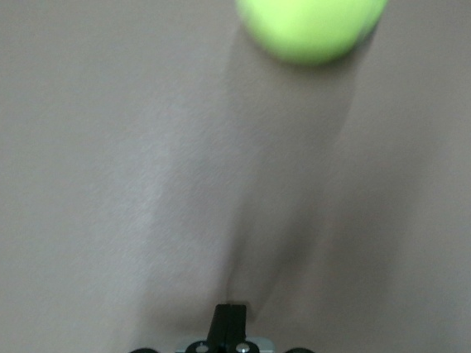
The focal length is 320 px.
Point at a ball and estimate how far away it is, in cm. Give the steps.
Pixel: (311, 29)
Opposite edges: (247, 32), (370, 32)
Span in pixels = 370 − 247 = 123 px
Real span ≈ 5.9 cm
Depth = focal length × real span ÷ span in pixels = 320 × 5.9 ÷ 123 = 15.3 cm
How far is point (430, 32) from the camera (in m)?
0.155
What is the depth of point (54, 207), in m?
0.148
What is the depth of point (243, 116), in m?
0.152
